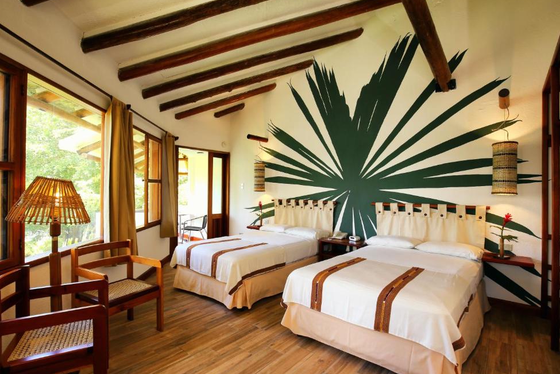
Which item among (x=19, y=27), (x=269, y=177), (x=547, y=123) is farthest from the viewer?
(x=269, y=177)

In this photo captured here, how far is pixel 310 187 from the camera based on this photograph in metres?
4.83

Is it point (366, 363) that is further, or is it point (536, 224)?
point (536, 224)

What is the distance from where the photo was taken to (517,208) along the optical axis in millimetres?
3104

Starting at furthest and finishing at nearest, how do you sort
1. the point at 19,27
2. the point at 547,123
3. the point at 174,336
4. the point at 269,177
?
the point at 269,177 → the point at 547,123 → the point at 174,336 → the point at 19,27

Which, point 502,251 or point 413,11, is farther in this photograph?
point 502,251

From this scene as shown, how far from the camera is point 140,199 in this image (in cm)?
404

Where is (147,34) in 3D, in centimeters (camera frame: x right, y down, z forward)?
(-121, -139, 253)

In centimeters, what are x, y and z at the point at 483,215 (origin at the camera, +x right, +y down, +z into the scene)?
(235, 33, 324)

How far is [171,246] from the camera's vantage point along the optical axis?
511 centimetres

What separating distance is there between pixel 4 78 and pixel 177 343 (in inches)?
91.3

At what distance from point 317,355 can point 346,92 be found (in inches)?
143

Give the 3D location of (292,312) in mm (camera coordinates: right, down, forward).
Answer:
(112, 1132, 2493)

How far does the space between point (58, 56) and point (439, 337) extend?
3.51 metres

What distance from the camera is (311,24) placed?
3.24m

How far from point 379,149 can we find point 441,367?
289cm

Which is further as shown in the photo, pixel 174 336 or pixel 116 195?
pixel 116 195

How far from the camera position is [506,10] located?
3.17 meters

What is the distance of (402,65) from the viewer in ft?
12.7

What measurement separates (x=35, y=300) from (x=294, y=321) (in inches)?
80.7

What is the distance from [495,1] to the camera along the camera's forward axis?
3242 mm

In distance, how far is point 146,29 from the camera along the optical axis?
249cm

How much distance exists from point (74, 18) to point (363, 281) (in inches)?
130
